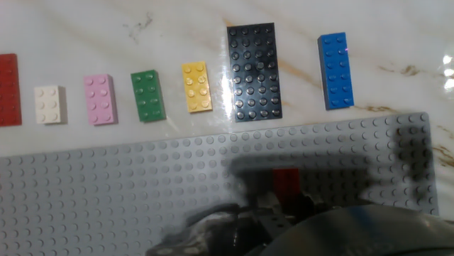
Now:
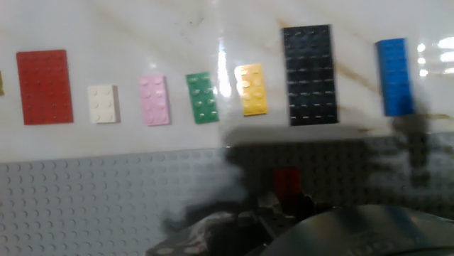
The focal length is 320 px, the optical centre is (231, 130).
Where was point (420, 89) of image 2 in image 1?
[362, 83]
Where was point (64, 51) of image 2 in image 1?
[15, 55]
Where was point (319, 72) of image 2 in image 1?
[263, 69]
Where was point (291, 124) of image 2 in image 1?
[237, 120]
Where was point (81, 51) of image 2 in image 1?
[30, 54]
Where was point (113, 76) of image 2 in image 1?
[60, 77]
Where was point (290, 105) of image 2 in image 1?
[235, 101]
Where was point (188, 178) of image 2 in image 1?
[135, 176]
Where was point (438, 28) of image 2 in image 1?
[377, 23]
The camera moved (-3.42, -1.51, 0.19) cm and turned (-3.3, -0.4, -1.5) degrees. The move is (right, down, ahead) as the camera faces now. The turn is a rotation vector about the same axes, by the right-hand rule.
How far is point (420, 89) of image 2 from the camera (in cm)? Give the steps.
In image 1: (362, 83)
Lens distortion: small
With the camera's turn undone = (362, 83) rotated by (3.3, 0.4, 1.5) degrees = (367, 67)
Shift in x = 367 − 420 = -53 px
Pixels from centre = 367 − 231 = 136 px
Depth = (focal length × move right − pixels from centre × move ahead) / shift = (320 × (-3.42) − 136 × 0.19) / (-53) = (-1094.4 − 25.84) / (-53) = -1120.24 / (-53) = 21.1 cm
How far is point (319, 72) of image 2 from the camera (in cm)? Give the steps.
In image 1: (263, 69)
Lens distortion: small
With the camera's turn undone = (263, 69) rotated by (3.3, 0.4, 1.5) degrees = (268, 51)
Shift in x = 268 − 319 = -51 px
Pixels from centre = 268 − 231 = 37 px
Depth = (focal length × move right − pixels from centre × move ahead) / shift = (320 × (-3.42) − 37 × 0.19) / (-51) = (-1094.4 − 7.03) / (-51) = -1101.43 / (-51) = 21.6 cm
